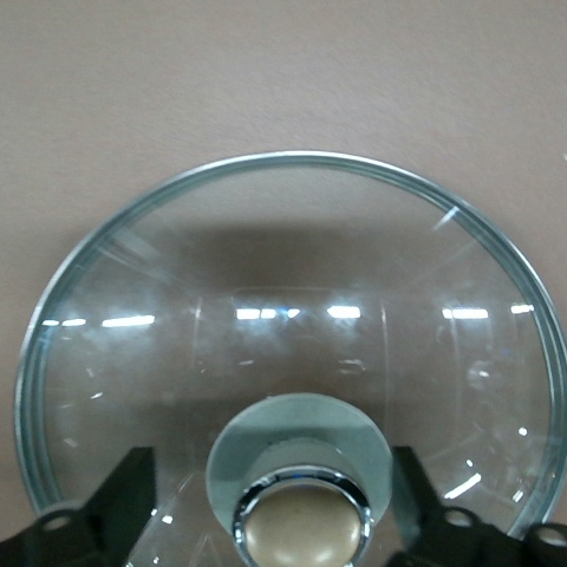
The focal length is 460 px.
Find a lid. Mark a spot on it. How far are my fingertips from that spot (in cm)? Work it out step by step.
Where the fingertips would meet: at (273, 461), depth ≈ 16.4 cm
Lid: at (287, 272), depth ≈ 18.7 cm
Ahead = object depth - fingertip depth = 18.7 - 16.4 = 2.3 cm
Right of the fingertips ≈ 0.4 cm
Down from the fingertips ≈ -6.9 cm
Straight-line distance = √(ahead² + right² + down²) = √(2.3² + 0.4² + (-6.9)²) = 7.3 cm
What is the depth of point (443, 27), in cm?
17.1
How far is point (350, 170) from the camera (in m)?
0.179
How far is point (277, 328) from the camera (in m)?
0.191
